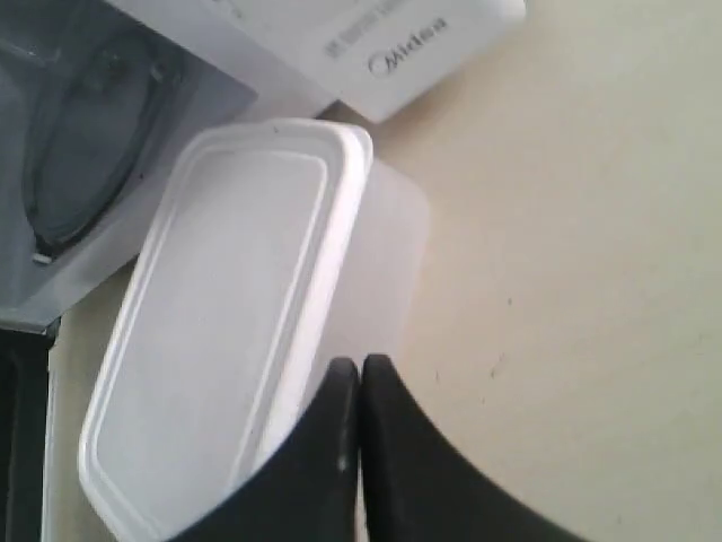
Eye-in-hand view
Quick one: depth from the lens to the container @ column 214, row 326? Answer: About 22.4 centimeters.
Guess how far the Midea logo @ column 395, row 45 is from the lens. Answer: Looks like 22.0 centimeters.
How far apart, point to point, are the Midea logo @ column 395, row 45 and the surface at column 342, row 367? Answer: It's about 15.3 centimeters.
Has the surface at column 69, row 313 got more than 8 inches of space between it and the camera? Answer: yes
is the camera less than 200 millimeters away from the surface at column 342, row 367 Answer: yes
